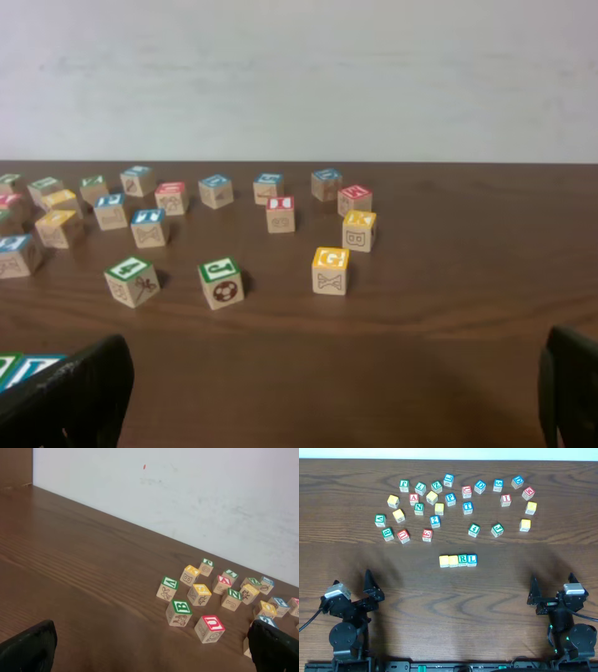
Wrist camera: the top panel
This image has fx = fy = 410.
The spot at x=15, y=152 nearer to the lens than the lone yellow block at pixel x=330, y=270?
(1) No
(2) Yes
Answer:
(1)
Find the distance between the spot at x=494, y=269 and the camera.
(1) 1376mm
(2) 718mm
(3) 374mm
(4) 195mm
Answer:
(3)
So how far away from us is the spot at x=158, y=294 in this picture?
(1) 828mm
(2) 557mm
(3) 252mm
(4) 375mm
Answer:
(4)
Camera distance of the spot at x=76, y=412?
(1) 158mm
(2) 330mm
(3) 75mm
Answer:
(3)
Find the depth of the spot at x=194, y=315.
(1) 164mm
(2) 350mm
(3) 77mm
(4) 747mm
Answer:
(2)
I want the one farther from the camera, the spot at x=3, y=264 or the spot at x=526, y=81.
(1) the spot at x=526, y=81
(2) the spot at x=3, y=264
Answer:
(1)
Report the point-to-point distance between the lone yellow block at pixel x=330, y=270 and the spot at x=526, y=81.
(1) 42mm
(2) 90mm
(3) 191mm
(4) 408mm
Answer:
(4)
The spot at x=3, y=264 to the spot at x=194, y=315, how far?
(1) 314mm
(2) 496mm
(3) 199mm
(4) 126mm
Answer:
(3)
